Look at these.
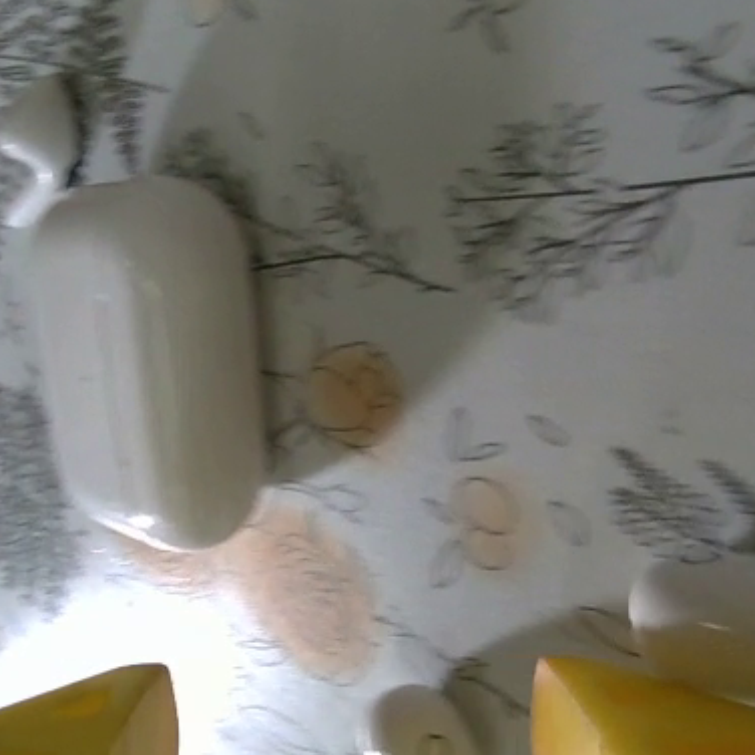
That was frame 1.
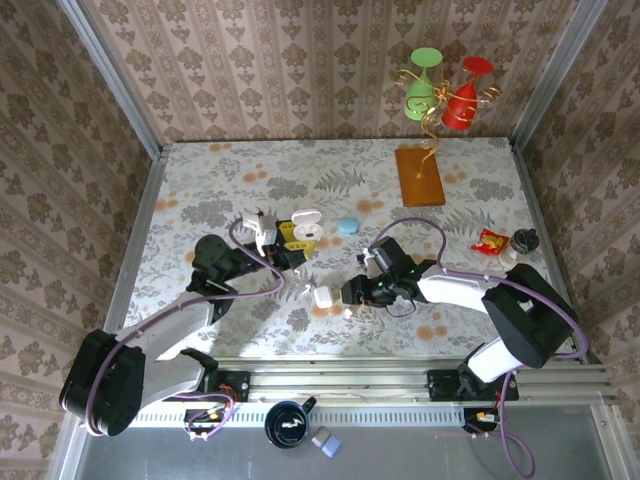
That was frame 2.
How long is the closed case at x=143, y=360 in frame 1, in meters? 0.057
